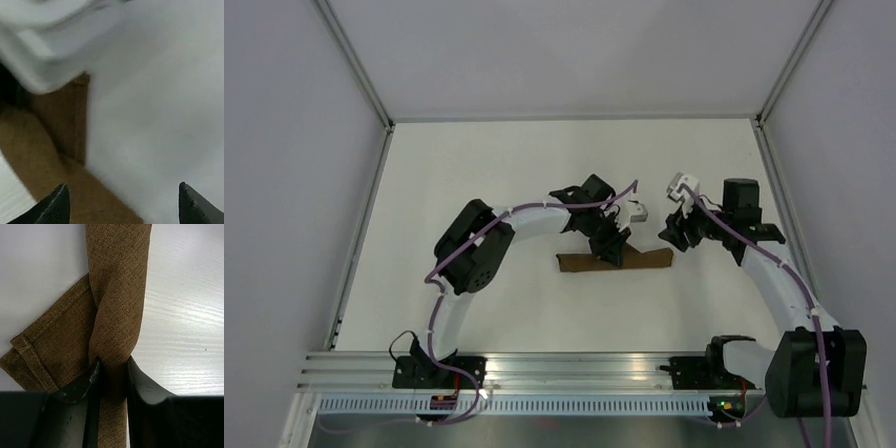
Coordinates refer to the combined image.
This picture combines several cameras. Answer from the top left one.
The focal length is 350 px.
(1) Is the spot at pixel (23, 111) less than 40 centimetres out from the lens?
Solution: yes
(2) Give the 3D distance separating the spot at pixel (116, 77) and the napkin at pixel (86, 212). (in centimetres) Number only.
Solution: 11.5
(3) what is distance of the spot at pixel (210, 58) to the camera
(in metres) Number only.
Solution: 0.299
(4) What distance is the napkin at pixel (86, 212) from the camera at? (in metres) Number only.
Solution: 0.250
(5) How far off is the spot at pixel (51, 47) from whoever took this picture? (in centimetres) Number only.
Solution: 11.2
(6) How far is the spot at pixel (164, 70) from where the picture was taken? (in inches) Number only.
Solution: 11.7
